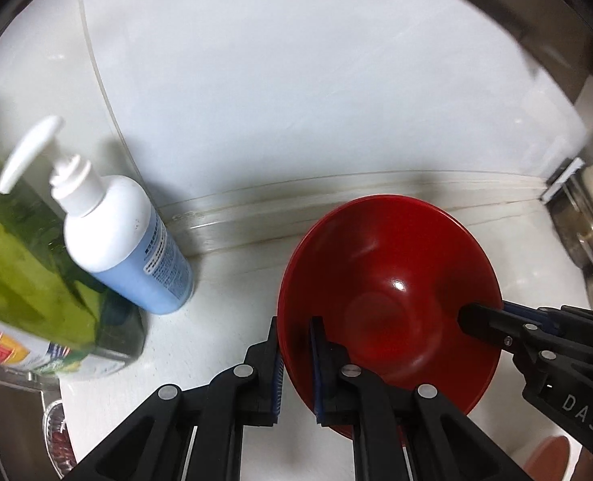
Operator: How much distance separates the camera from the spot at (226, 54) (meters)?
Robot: 0.096
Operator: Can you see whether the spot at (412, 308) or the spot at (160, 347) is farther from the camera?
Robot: spot at (160, 347)
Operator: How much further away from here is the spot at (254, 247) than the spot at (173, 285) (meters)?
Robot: 0.087
